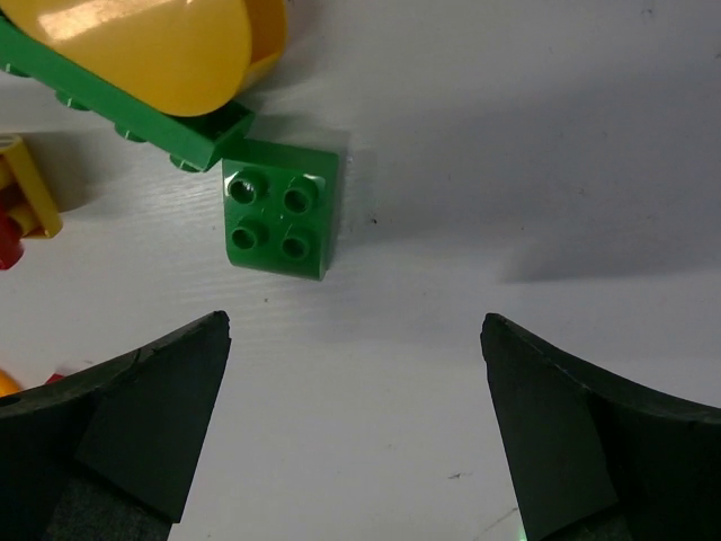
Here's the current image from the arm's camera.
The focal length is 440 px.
Is the surface at (14, 344) farther from the camera than the surface at (416, 33), or is it the other way around?

surface at (14, 344)

I want to know how far the surface at (249, 452) is from the camera. In centimetres, please. Leave out the unit.

24.2

Please tell me the depth of the surface at (443, 496) as seen from the camera. In centimetres, please. Leave out the unit.

24.6

Give me the range from the camera to the surface at (542, 451). In centimetres, please. Leave out the unit.

9.7

